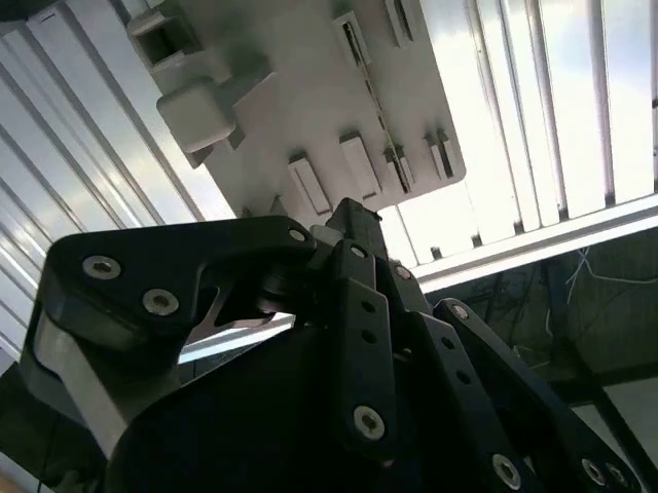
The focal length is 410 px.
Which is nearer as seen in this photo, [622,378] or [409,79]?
[409,79]

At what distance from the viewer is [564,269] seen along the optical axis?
1.336m

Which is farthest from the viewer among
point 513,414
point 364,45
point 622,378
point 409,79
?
point 622,378

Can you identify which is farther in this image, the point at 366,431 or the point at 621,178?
the point at 621,178

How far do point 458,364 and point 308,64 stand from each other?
27.5 cm

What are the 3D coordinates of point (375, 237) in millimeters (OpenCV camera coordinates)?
(18, -2, 149)

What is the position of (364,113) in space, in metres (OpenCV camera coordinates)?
(0.029, -0.103, 0.324)

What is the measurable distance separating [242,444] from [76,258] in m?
0.045

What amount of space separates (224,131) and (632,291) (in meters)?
1.645

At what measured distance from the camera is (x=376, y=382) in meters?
0.074

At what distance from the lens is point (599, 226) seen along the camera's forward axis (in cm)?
37.5

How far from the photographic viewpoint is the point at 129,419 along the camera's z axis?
6.5 cm

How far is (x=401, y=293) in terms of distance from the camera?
0.118 meters

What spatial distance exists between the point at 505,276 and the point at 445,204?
1109mm

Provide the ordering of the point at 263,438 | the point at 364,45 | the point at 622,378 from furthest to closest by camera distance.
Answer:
the point at 622,378 > the point at 364,45 > the point at 263,438

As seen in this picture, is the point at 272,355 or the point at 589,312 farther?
the point at 589,312

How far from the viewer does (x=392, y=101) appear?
0.318 metres

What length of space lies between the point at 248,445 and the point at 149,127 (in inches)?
13.50

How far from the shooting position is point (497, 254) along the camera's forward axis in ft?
1.307

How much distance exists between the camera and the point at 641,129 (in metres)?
0.329

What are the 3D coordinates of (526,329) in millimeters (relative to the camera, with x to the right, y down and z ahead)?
(726, 312, 1473)

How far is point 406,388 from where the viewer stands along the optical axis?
0.290 ft
